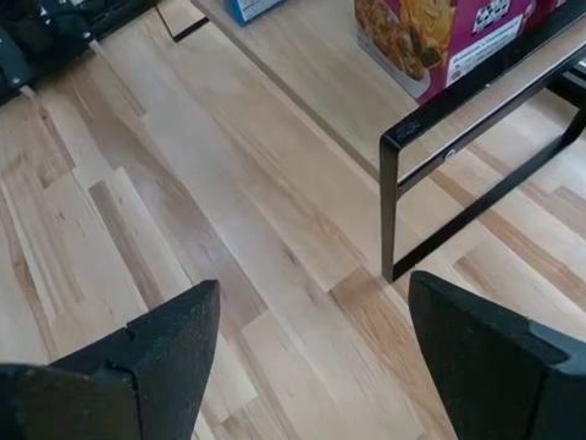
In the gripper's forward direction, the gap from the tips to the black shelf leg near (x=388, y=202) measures 9.4 centimeters.
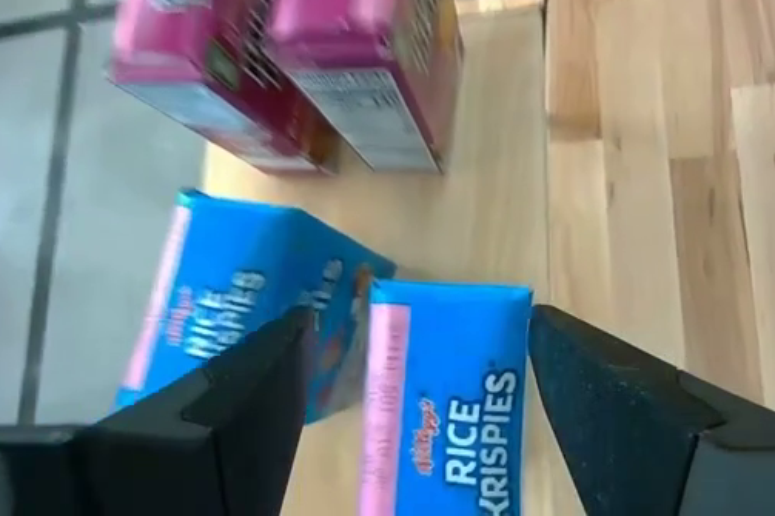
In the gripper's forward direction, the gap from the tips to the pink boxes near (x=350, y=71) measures 7.5 centimeters.
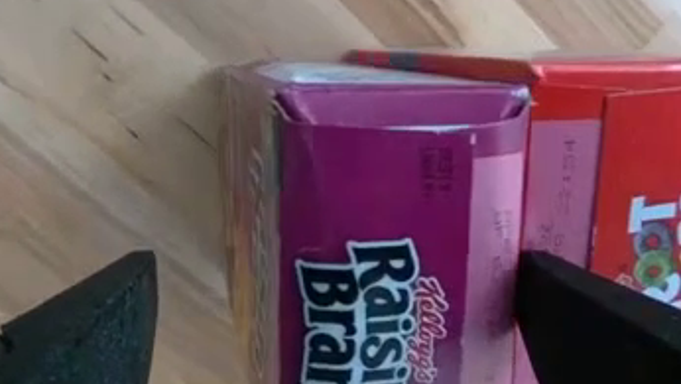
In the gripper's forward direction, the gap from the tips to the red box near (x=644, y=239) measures 0.8 centimeters.
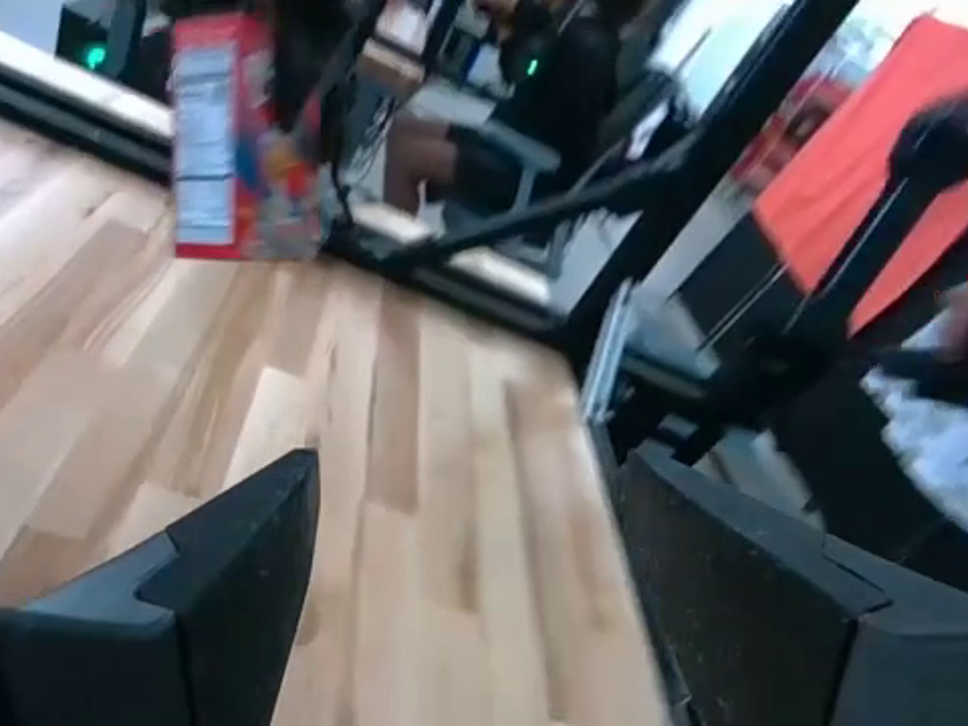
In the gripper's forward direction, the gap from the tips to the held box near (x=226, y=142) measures 24.9 centimeters.
